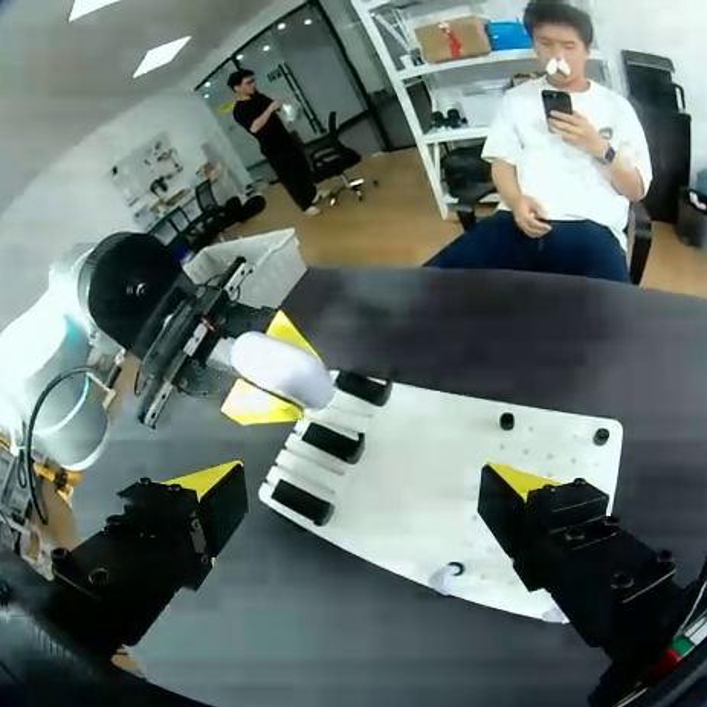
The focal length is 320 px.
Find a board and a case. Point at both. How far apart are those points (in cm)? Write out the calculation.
Board: at (406, 464), depth ≈ 25.5 cm
Case: at (280, 371), depth ≈ 14.5 cm
Difference across the image ≈ 10.9 cm
Depth difference = 25.5 - 14.5 = 11.0 cm
Straight-line distance = sqrt(difference across the image^2 + depth difference^2) = sqrt(10.9^2 + 11.0^2) = 15.5 cm
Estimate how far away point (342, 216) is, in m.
2.511
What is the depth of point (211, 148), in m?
3.487
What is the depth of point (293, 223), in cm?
283.6
